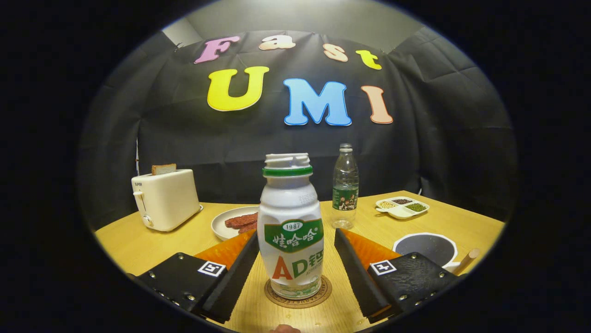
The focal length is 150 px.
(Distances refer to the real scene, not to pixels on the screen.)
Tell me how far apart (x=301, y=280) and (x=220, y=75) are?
0.868m

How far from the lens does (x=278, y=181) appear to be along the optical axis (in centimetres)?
10.2

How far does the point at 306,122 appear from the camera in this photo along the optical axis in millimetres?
622

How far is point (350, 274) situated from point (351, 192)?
0.243 m

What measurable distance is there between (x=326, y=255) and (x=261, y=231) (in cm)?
18.3

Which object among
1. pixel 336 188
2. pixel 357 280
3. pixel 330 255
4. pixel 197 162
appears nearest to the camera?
pixel 357 280

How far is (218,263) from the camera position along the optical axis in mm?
73

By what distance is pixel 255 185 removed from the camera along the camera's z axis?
2.005 ft

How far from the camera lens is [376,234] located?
0.270 m

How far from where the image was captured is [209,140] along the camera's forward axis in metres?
0.555

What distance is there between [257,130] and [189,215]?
0.454 metres

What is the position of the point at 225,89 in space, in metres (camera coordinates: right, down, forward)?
(-0.350, -0.435, 0.536)

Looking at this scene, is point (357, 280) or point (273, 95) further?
point (273, 95)

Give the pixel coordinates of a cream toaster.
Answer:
[165,199]

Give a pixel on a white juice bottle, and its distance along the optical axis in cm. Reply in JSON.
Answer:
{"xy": [290, 226], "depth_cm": 9.4}

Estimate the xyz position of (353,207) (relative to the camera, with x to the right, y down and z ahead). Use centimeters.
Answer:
(11.8, 9.0, 31.8)

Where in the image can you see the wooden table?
(134,240)

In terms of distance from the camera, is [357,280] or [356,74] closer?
[357,280]

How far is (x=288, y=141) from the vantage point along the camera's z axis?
2.027 ft

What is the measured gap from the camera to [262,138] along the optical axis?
0.598m

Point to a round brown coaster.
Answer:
(299, 303)

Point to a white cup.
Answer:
(426,248)

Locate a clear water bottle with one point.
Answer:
(345,187)
